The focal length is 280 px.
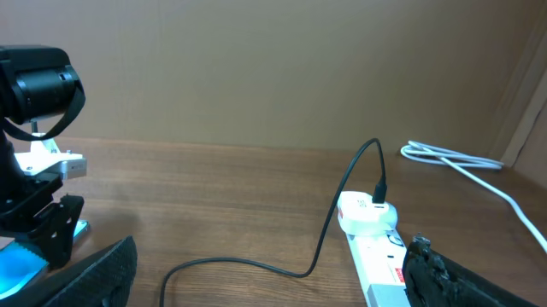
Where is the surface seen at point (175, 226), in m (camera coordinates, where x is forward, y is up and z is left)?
(0.381, -0.101, 0.131)

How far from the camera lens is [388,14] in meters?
0.528

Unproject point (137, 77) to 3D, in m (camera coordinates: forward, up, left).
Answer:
(0.577, 0.159, 0.279)

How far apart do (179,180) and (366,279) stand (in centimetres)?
33.9

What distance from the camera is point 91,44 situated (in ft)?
1.803

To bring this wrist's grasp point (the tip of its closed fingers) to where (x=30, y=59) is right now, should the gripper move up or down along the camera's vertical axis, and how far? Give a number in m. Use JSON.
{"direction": "up", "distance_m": 0.121}

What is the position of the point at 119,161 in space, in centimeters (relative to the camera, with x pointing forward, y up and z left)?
(54.1, -1.7, 29.7)

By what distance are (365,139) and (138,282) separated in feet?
1.736

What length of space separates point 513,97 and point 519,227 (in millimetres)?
327

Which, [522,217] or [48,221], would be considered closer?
[48,221]

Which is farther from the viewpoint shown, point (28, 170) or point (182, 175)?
point (182, 175)

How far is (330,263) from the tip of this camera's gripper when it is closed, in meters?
0.271

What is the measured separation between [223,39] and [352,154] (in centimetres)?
37.3

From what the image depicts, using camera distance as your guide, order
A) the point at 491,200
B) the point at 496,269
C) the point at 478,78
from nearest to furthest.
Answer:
the point at 496,269 → the point at 491,200 → the point at 478,78

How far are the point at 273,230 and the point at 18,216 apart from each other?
274 mm

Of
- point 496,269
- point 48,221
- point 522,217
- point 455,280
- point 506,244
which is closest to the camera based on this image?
point 455,280

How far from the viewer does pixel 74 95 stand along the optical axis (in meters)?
0.280

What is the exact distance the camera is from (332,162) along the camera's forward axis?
592mm

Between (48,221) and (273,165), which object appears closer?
(48,221)

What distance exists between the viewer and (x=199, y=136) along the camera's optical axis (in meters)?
0.636

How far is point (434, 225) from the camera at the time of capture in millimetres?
416

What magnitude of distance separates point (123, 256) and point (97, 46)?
0.606 metres

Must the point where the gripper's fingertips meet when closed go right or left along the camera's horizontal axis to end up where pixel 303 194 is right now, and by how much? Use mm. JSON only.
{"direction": "right", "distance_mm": 57}

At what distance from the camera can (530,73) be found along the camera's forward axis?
576 millimetres

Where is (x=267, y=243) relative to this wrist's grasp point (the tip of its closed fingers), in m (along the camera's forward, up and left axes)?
(0.267, -0.084, 0.003)

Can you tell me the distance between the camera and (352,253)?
35.2 centimetres

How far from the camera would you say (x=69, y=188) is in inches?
17.59
